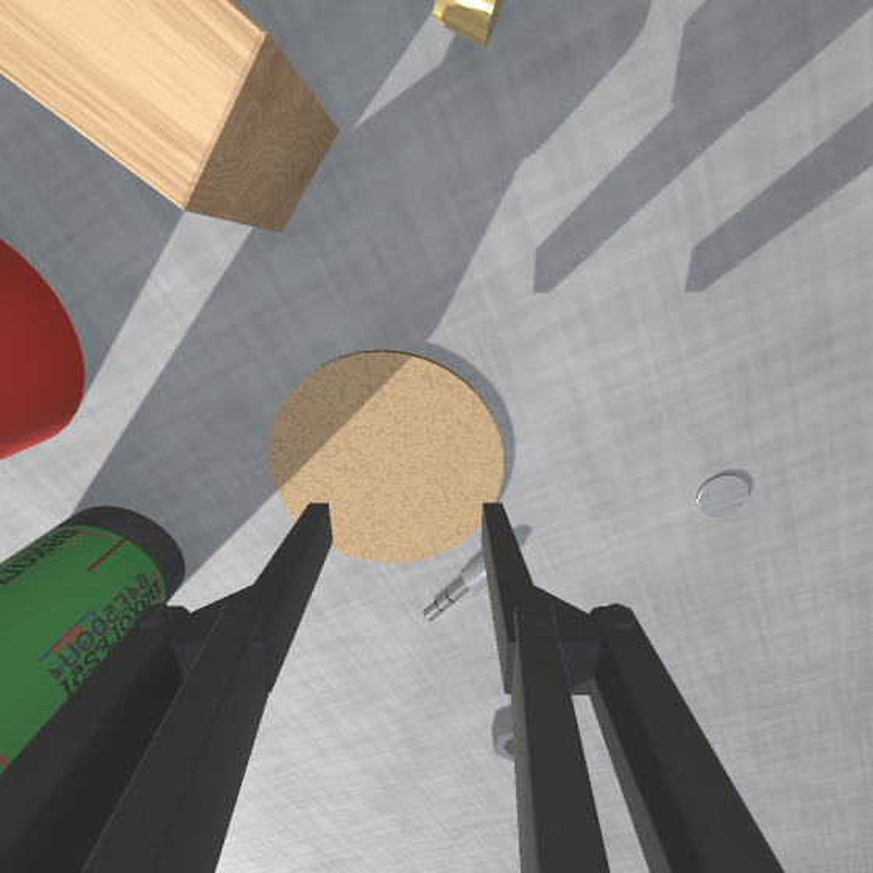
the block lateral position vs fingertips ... 0.041 m to the left.
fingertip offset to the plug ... 0.019 m to the right; 0.067 m down; 0.048 m forward.
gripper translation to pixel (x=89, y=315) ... 0.120 m to the left; 0.051 m up; 0.056 m forward.
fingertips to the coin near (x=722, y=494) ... 0.142 m.
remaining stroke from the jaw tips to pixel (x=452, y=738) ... 0.057 m.
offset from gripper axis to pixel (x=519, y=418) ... 0.042 m to the right; 0.012 m up.
